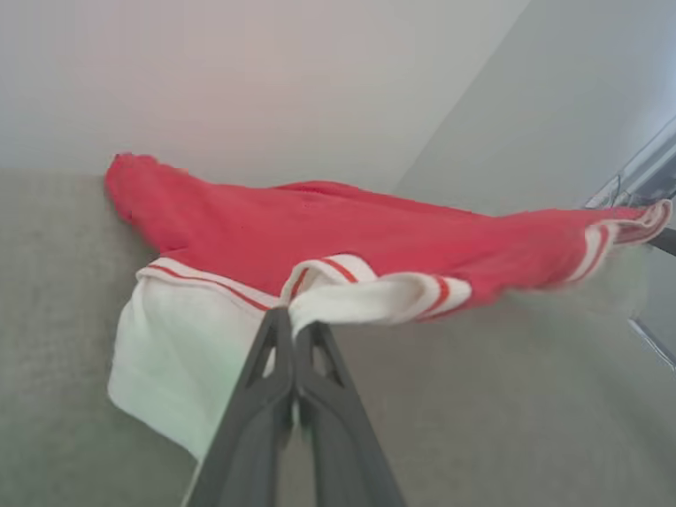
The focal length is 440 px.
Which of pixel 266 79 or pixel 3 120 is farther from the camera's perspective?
pixel 266 79

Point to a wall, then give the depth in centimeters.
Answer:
[177,29], 37.8 centimeters

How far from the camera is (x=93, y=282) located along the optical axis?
0.23 m

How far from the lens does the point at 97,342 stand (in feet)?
0.67

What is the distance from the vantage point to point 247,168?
530 mm

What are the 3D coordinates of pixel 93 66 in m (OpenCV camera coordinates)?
(-0.216, -0.165, 0.363)

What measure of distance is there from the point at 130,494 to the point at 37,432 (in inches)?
1.77

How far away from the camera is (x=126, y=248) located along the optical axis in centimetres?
25.8

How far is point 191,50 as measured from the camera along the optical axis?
0.40 meters

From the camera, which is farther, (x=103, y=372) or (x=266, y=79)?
(x=266, y=79)

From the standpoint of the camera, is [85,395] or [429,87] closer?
[85,395]

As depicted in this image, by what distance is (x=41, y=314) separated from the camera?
0.654 feet

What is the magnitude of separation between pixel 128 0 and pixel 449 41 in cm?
37.3

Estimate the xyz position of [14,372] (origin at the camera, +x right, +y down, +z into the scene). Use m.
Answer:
(-0.139, 0.052, 0.175)

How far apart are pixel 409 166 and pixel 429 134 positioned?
0.06 metres

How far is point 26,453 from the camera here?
156 mm

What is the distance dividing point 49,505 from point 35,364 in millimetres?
61

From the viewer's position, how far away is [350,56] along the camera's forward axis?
19.33 inches
